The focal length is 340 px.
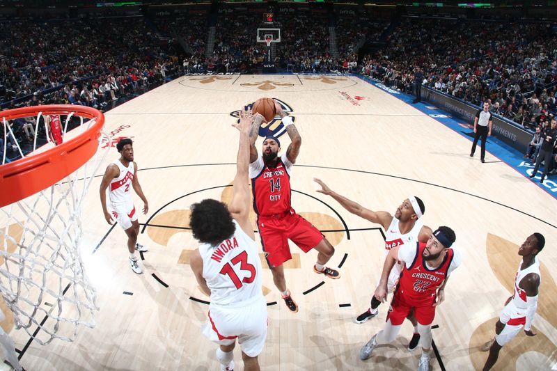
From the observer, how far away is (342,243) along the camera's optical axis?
561 cm

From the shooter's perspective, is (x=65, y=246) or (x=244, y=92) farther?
(x=244, y=92)

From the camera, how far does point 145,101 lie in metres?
15.9

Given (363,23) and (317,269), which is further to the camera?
(363,23)

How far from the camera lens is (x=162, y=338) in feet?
12.8

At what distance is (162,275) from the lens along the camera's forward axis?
486cm

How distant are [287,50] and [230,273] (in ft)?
96.5

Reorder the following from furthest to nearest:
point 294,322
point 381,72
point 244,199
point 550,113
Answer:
point 381,72 → point 550,113 → point 294,322 → point 244,199

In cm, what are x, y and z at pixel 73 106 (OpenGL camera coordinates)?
(-225, 86, -375)

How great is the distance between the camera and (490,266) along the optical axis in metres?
5.13

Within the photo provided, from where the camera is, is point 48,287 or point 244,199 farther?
point 48,287

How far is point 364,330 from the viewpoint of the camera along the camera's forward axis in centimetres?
401

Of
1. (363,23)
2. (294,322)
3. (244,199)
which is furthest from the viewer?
(363,23)

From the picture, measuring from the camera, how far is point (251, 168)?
3977 mm

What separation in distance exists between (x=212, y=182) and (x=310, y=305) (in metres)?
4.10

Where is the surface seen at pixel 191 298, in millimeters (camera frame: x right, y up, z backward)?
(-1127, -1476, -4457)

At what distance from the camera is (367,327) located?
405 cm

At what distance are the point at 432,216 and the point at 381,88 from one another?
1546 centimetres

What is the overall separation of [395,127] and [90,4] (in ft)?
101

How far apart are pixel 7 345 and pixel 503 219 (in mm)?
7528

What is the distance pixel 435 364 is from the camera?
361cm

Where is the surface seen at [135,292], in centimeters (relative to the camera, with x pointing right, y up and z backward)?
(-191, -143, -457)

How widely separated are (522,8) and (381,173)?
90.7 feet
